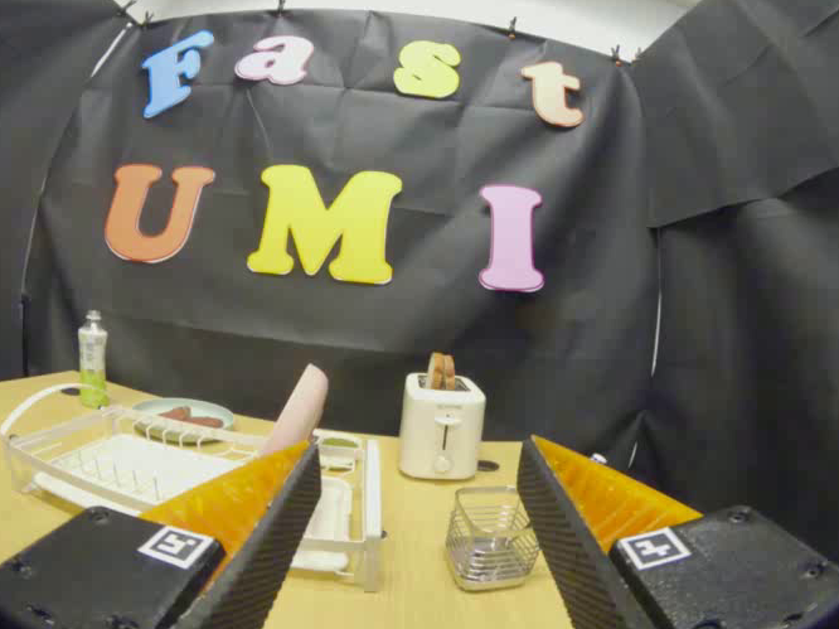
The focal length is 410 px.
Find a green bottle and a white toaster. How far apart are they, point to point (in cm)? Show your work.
Green bottle: at (91, 358), depth ≈ 55.4 cm
White toaster: at (439, 425), depth ≈ 56.7 cm
Difference across the image ≈ 65.4 cm
Depth difference = 56.7 - 55.4 = 1.3 cm
Straight-line distance = √(difference across the image² + depth difference²) = √(65.4² + 1.3²) = 65.4 cm
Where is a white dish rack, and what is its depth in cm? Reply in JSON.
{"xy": [137, 463], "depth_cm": 39.0}
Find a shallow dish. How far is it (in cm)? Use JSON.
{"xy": [182, 412], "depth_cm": 65.4}
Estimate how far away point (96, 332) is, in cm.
56.7
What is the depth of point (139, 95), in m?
0.848
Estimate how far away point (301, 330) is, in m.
0.889
